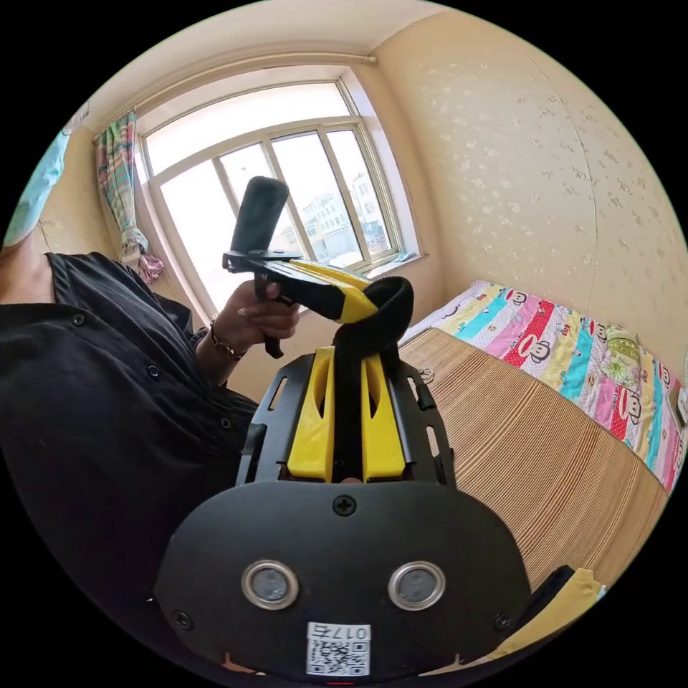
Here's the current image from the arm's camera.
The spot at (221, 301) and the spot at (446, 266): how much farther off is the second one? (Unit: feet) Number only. 1.8
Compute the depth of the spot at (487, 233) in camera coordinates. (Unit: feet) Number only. 4.5
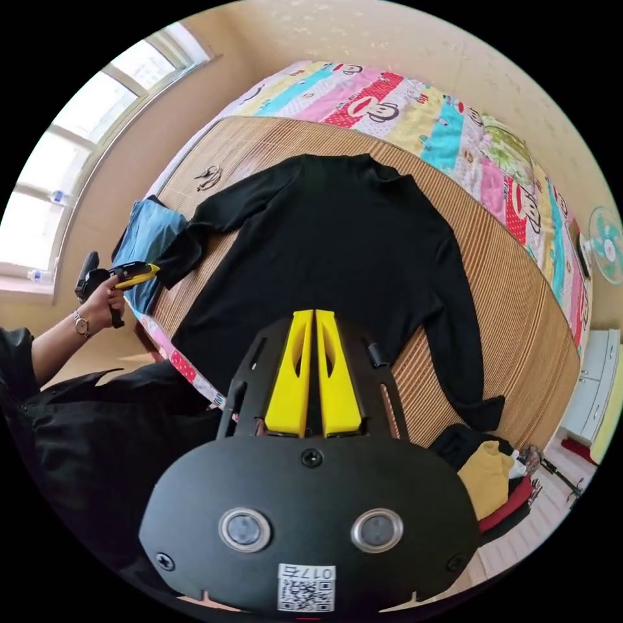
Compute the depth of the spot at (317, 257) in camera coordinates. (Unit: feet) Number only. 1.5
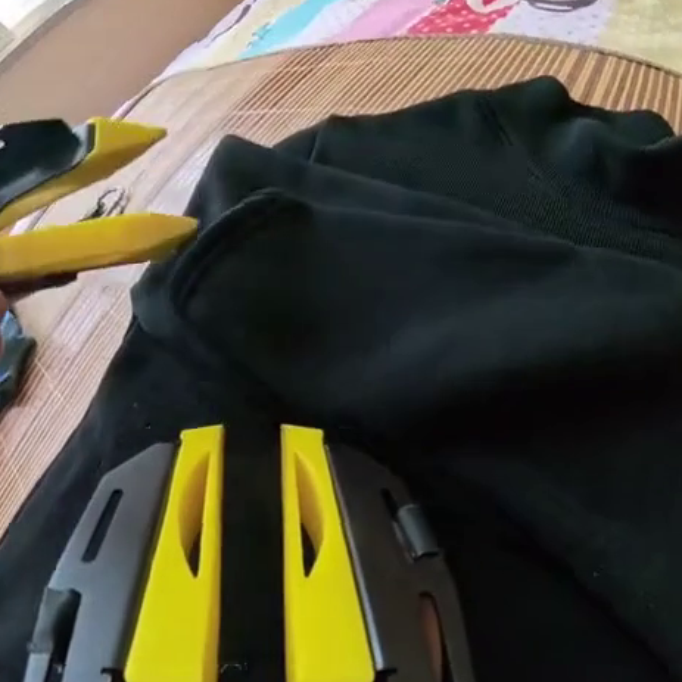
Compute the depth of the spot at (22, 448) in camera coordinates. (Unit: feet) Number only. 1.1
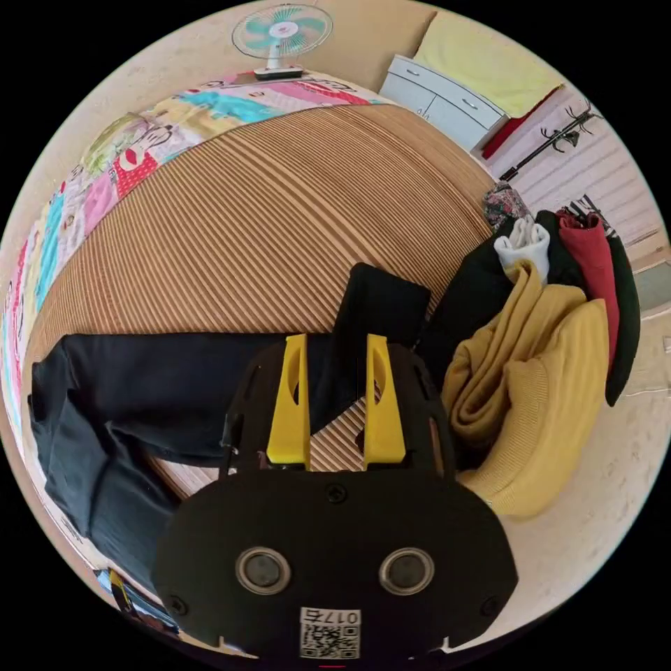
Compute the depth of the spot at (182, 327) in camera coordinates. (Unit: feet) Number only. 0.7
